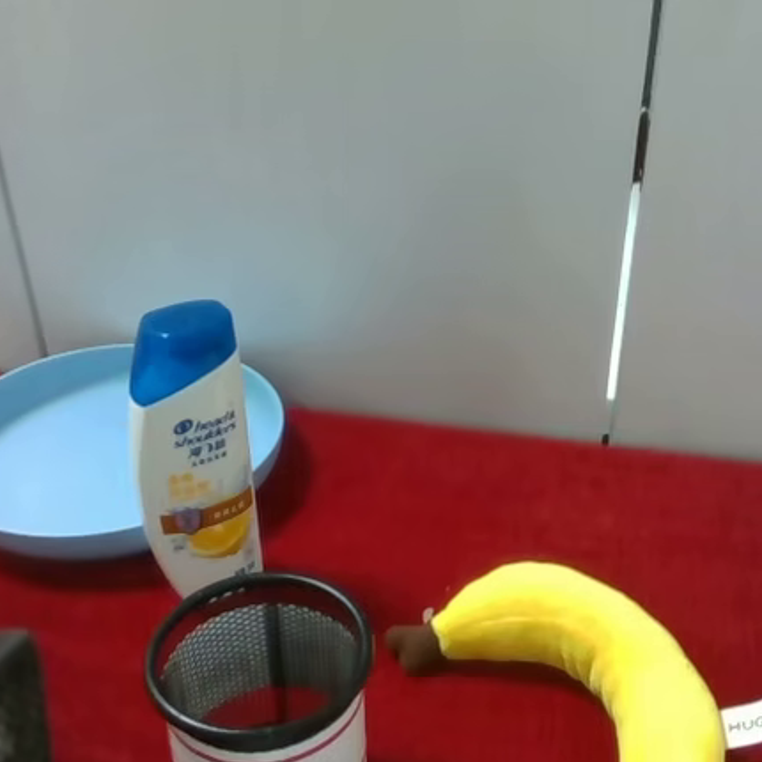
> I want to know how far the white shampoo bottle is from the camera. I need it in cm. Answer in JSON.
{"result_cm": 51.8}
